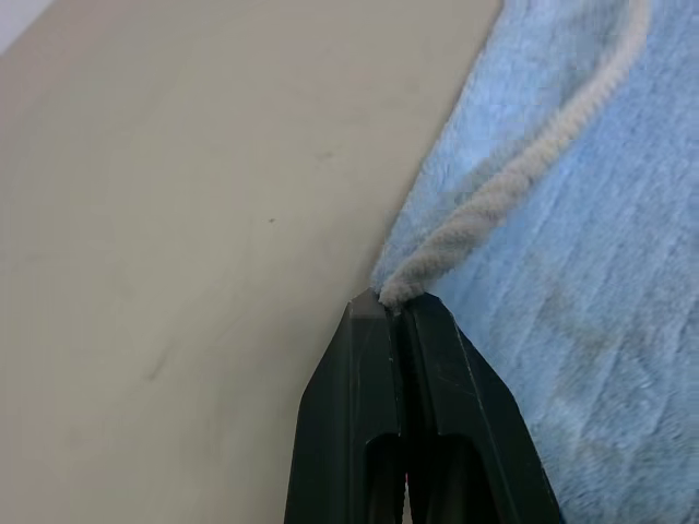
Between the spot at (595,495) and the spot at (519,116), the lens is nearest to the spot at (595,495).
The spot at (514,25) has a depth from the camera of 4.8 inches.
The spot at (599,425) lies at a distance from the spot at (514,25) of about 4.2 inches.
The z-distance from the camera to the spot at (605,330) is 3.4 inches.
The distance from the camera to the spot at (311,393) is 2.6 inches.
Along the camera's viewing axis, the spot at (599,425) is 3.1 inches out.
